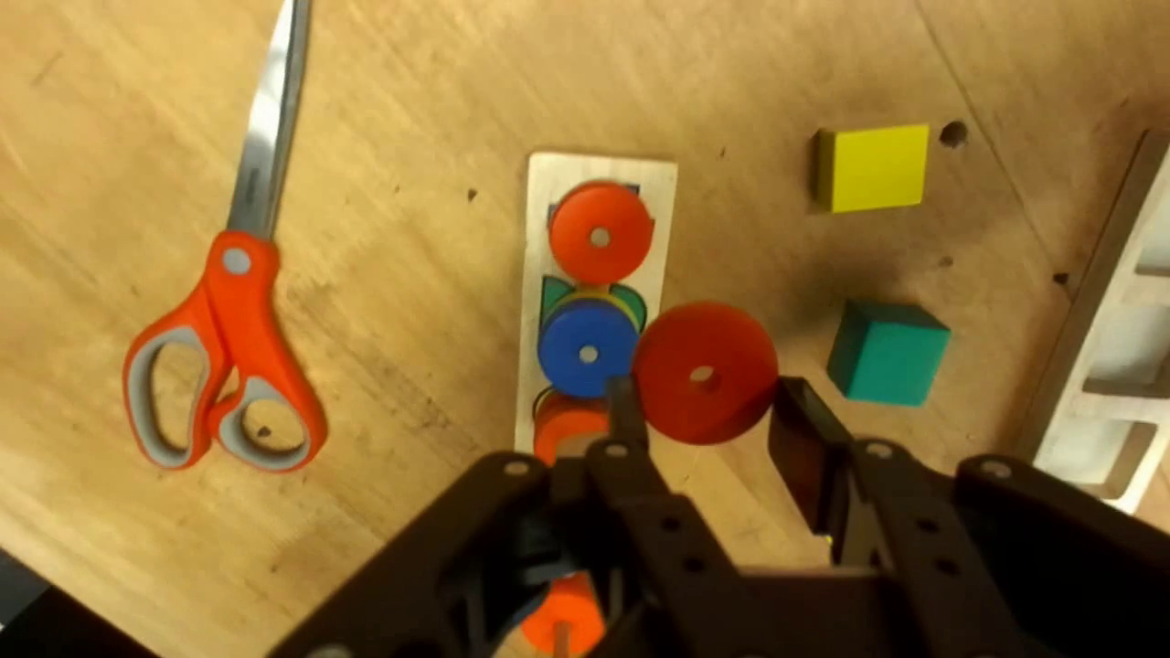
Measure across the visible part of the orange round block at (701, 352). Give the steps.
Real span: about 3.6 cm
Endpoints: (689, 302), (724, 442)
Span in pixels = sqrt((724 - 689)^2 + (442 - 302)^2) = 144 px
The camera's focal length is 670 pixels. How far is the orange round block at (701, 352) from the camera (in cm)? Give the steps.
Depth = focal length * real span / span in pixels = 670 * 3.6 / 144 = 16.8 cm
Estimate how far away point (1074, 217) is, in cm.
25.5
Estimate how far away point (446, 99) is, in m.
0.239
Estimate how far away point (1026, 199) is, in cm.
25.2
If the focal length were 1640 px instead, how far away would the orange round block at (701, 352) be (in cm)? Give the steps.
Depth = focal length * real span / span in pixels = 1640 * 3.6 / 144 = 41.0 cm
